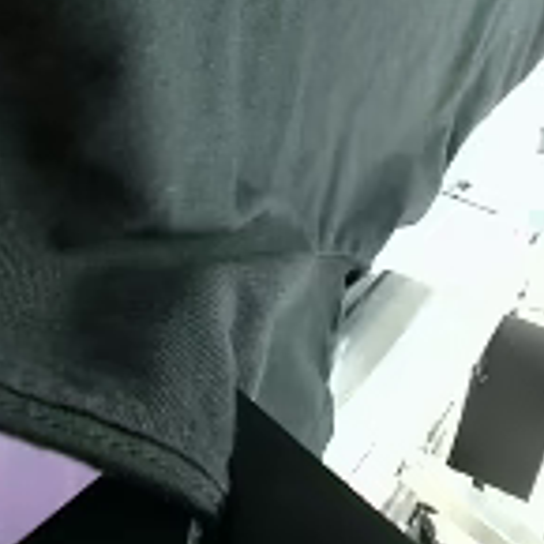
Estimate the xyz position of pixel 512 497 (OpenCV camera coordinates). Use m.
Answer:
(0.200, 0.188, 0.762)

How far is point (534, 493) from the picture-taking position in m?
0.740

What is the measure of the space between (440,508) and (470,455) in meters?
0.172

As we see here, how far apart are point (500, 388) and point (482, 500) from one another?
148 millimetres

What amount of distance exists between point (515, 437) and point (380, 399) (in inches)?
8.50

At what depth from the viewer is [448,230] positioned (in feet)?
1.908

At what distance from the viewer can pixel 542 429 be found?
2.300 ft

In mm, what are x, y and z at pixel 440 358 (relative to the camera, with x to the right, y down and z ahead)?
(119, 61, 646)

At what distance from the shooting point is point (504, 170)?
65.9 centimetres

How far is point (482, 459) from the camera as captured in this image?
738 millimetres

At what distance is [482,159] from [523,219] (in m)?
0.198

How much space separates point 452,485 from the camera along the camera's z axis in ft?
1.910

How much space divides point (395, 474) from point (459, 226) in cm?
16.7

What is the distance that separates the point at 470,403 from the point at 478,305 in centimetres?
8.1

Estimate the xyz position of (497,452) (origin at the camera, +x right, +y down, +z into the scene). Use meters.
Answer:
(0.179, 0.144, 0.728)

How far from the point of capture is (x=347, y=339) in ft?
1.596

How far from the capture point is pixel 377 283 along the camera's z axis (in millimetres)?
504

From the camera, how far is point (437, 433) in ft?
2.289
